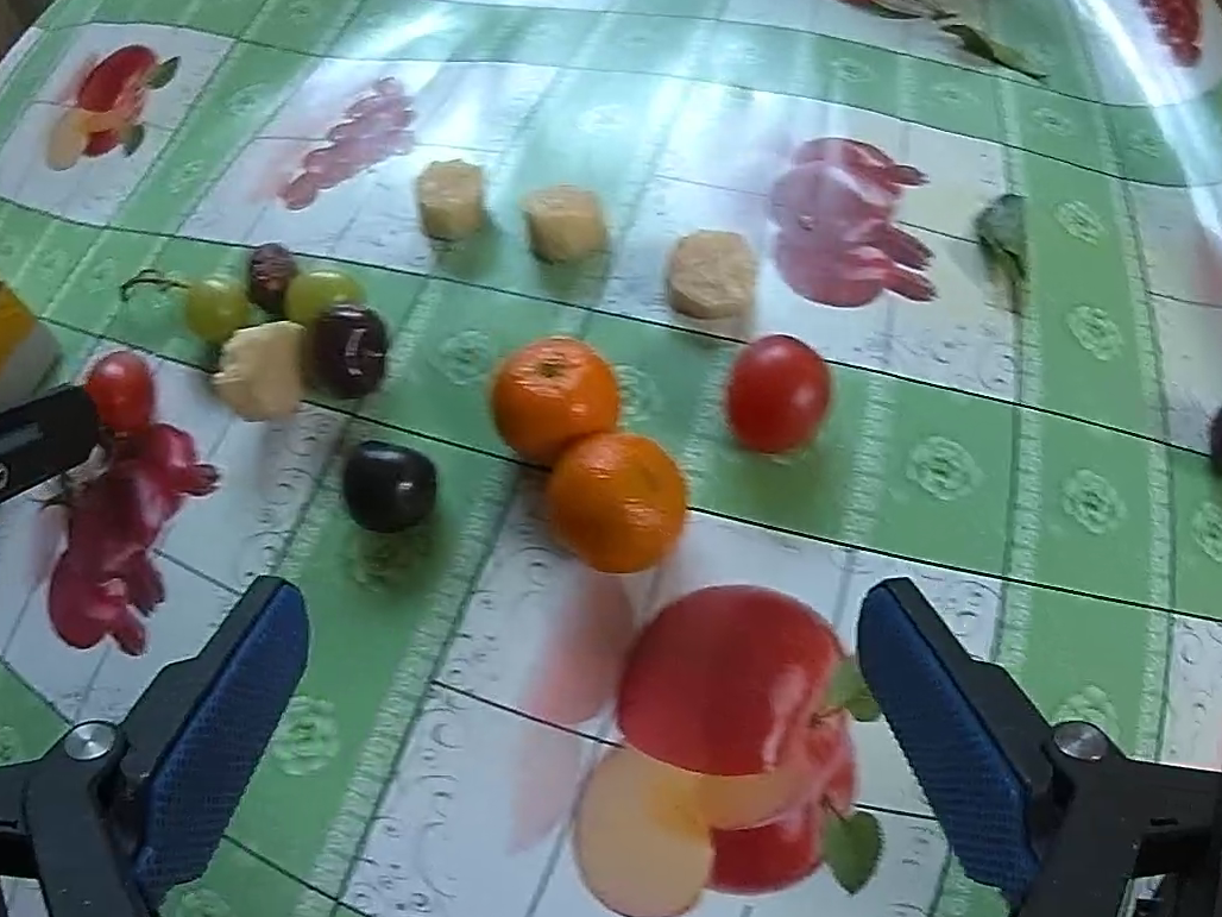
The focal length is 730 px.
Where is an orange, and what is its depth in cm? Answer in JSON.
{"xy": [613, 495], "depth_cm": 17.6}
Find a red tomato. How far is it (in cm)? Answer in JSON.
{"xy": [779, 376], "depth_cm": 19.1}
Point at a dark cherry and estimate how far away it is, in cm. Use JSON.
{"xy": [350, 333], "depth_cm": 22.0}
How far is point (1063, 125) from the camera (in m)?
0.270
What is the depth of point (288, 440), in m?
0.230
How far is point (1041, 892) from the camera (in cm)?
4.4
